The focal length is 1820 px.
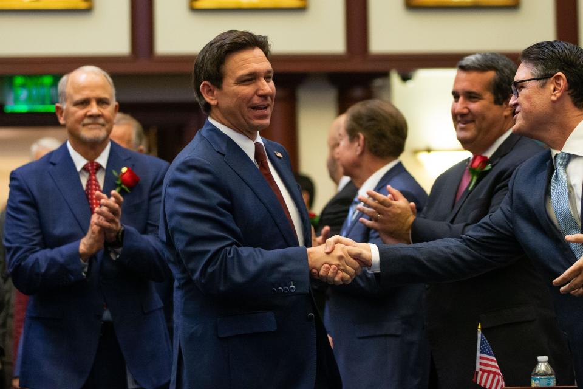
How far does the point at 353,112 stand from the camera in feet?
30.9

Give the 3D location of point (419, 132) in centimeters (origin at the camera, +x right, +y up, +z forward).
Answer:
(150, 73, 2130)

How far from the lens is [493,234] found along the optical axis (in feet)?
23.7

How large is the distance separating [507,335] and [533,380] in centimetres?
73

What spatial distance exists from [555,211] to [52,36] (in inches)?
507

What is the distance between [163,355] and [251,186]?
6.20 ft

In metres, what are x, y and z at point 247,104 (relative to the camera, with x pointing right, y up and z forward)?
(-0.16, 0.32, 6.54)

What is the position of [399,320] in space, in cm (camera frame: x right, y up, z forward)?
(50, -58, 832)

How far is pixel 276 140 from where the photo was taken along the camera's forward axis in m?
18.9

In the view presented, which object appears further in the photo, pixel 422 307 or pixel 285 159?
pixel 422 307

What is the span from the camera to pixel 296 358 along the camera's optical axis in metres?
6.31

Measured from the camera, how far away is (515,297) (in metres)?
7.50

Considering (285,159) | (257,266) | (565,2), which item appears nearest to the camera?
(257,266)

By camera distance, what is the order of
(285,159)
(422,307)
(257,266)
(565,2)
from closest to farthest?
1. (257,266)
2. (285,159)
3. (422,307)
4. (565,2)

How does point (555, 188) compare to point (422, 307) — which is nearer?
point (555, 188)

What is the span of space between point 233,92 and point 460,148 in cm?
1517

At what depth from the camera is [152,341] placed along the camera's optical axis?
7952 mm

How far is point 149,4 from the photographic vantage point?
1879 cm

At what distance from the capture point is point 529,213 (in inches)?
262

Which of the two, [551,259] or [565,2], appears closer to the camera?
[551,259]

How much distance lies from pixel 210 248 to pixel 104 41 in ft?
42.6

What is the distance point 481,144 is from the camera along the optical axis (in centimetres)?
828

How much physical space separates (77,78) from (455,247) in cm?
231
